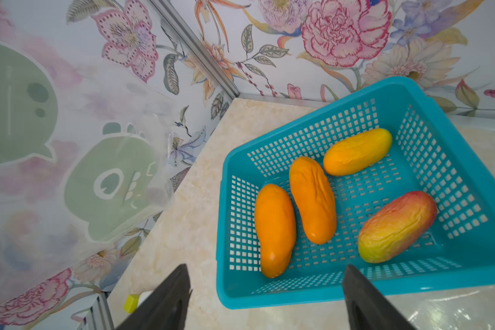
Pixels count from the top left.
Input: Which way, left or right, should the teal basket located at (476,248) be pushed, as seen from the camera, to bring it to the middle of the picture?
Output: left
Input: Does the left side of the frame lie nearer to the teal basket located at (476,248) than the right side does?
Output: no
